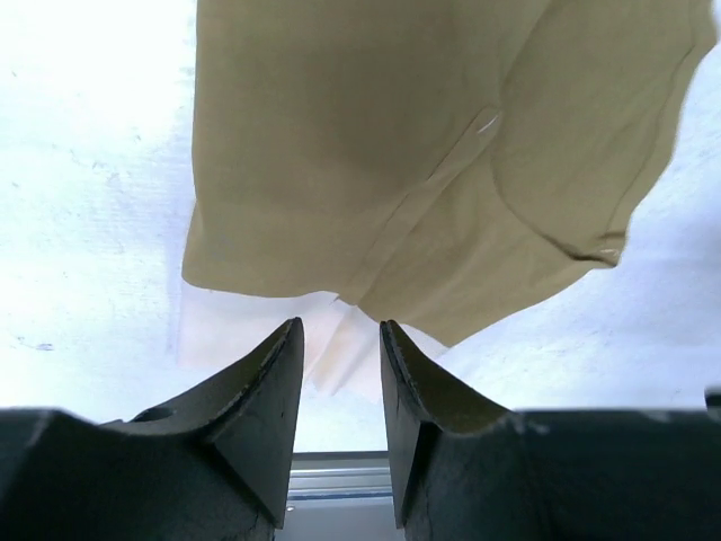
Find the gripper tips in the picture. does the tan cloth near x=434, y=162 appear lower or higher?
The tan cloth near x=434, y=162 is higher in the picture.
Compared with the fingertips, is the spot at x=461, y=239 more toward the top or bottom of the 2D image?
The spot at x=461, y=239 is nearer the top of the 2D image than the fingertips.
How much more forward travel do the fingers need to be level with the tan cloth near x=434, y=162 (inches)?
About 2.7 in.
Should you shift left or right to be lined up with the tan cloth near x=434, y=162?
Confirmed: right.
